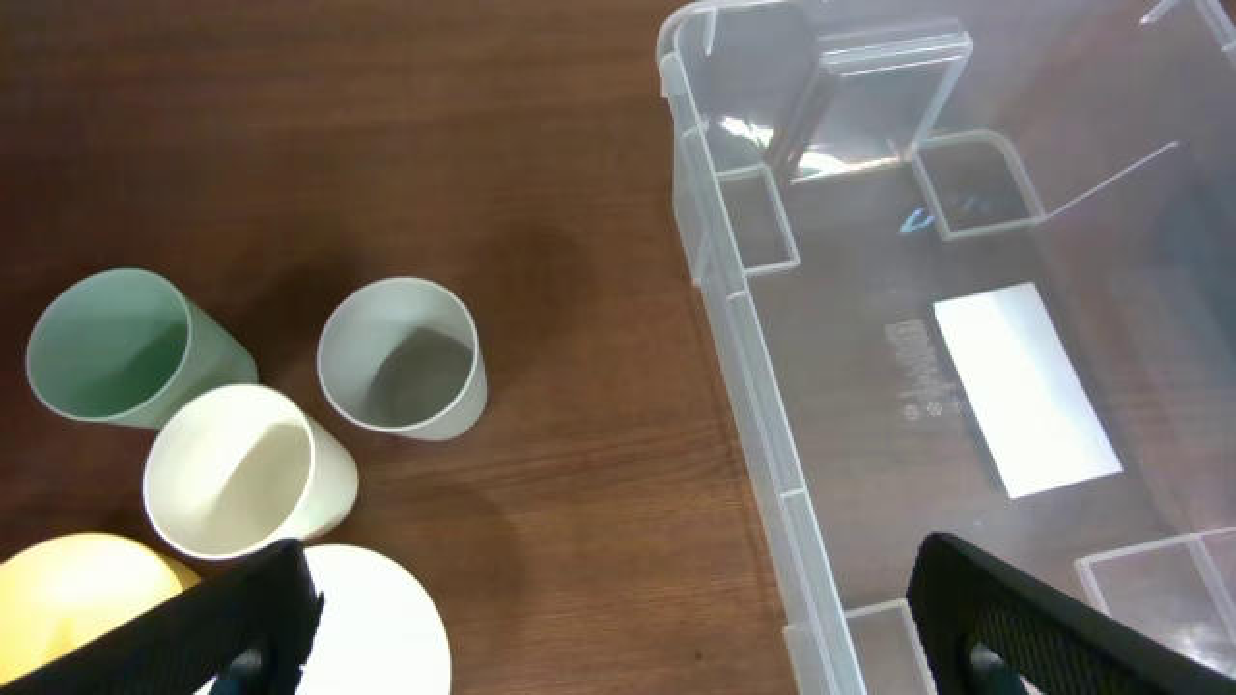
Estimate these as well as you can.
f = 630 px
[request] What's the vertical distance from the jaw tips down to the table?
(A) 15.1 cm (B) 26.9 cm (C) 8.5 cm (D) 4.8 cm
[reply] B
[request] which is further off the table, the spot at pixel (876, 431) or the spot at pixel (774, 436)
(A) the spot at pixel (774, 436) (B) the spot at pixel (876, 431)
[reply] A
